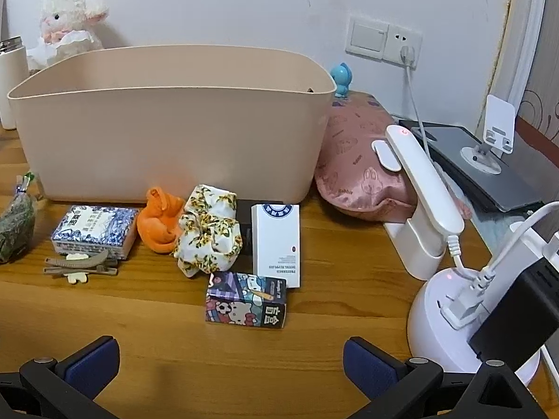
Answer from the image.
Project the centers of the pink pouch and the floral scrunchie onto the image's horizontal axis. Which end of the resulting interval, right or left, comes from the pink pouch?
Right.

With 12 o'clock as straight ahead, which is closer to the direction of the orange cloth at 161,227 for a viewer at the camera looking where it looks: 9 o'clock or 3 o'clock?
9 o'clock.

